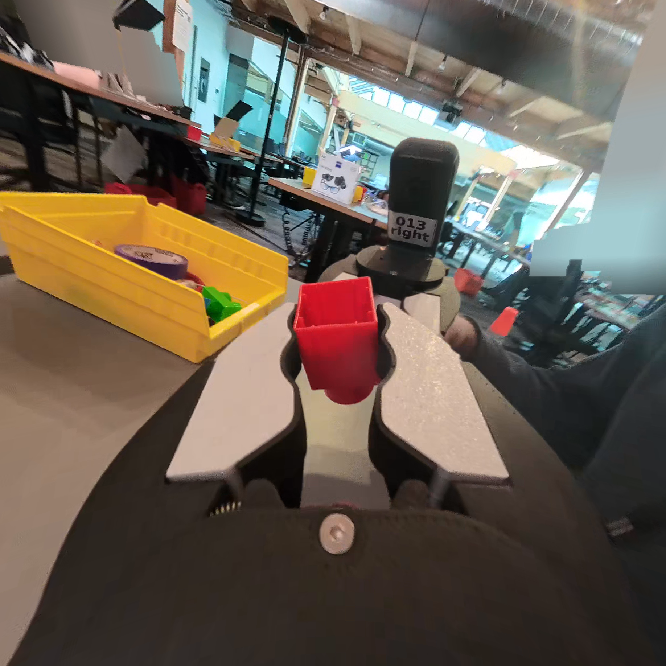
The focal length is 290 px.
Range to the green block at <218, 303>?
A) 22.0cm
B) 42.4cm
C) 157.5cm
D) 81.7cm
B
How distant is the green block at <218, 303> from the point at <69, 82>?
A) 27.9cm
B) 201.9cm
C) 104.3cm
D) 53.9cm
B
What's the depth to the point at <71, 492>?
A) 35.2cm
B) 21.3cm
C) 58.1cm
B
